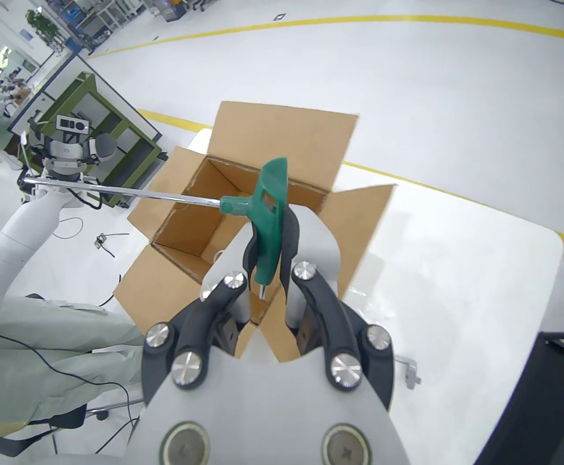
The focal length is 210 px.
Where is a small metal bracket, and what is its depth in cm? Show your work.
Pixel: (410, 371)
Endpoints: (403, 356), (415, 384)
Apparent span = sqrt((415 - 403)^2 + (384 - 356)^2) = 30 px
True span: about 4.4 cm
Depth = focal length * true span / apparent span = 210 * 4.4 / 30 = 30.8 cm
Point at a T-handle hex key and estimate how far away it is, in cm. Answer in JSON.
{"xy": [269, 211], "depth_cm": 12.2}
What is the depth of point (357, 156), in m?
1.189
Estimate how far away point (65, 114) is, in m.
1.170
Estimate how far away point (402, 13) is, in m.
1.499
